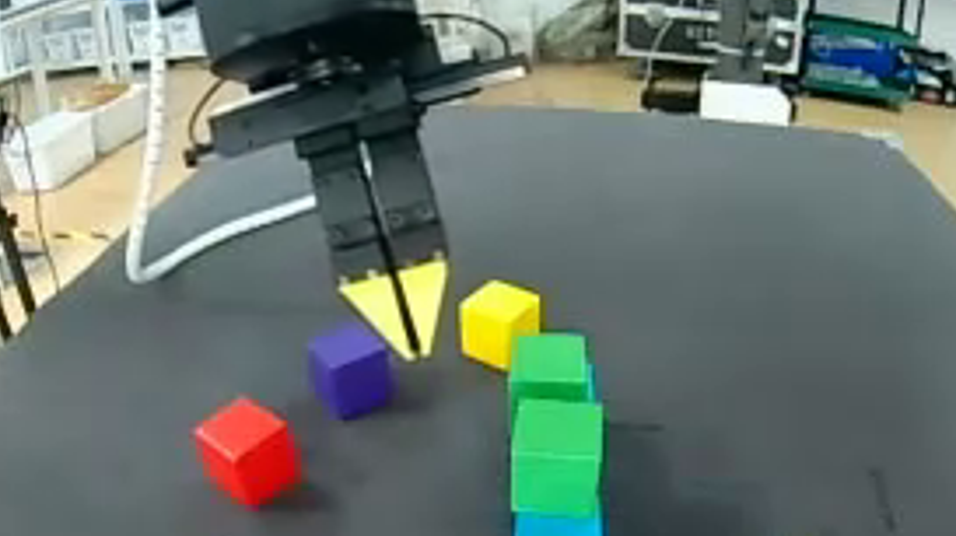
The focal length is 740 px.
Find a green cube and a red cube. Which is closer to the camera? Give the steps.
Green cube: pixel (555, 432), depth: about 25.0 cm
Red cube: pixel (243, 443), depth: about 28.4 cm
Compare the depths: 25.0 < 28.4
Answer: green cube
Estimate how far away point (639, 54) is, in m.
3.756
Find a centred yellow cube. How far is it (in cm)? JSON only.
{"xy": [502, 310], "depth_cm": 37.5}
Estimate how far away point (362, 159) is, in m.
0.283
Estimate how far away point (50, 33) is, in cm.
411.3
